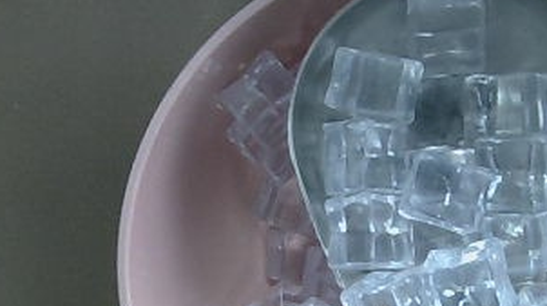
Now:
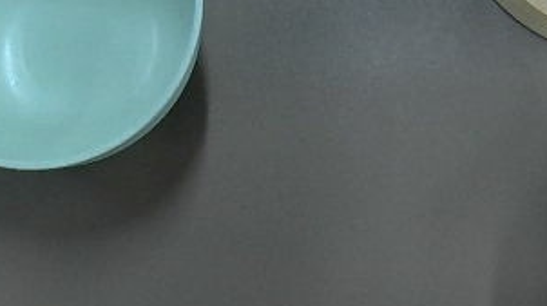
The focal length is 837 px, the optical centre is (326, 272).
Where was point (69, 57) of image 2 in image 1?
out of view
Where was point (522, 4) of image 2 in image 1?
out of view
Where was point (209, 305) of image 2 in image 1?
out of view
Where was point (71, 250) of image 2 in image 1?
out of view
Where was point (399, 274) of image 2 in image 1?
[87, 47]
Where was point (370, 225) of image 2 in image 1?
out of view
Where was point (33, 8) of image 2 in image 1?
out of view
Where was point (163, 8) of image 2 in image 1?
out of view
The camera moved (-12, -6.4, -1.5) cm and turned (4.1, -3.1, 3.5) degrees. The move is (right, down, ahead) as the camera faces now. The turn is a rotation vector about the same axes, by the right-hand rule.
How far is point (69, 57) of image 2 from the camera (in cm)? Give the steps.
Match in image 1: out of view, so can't triangulate
Depth ≈ 38.5 cm
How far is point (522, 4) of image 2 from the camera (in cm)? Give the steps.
Match in image 1: out of view, so can't triangulate
Depth ≈ 37.4 cm
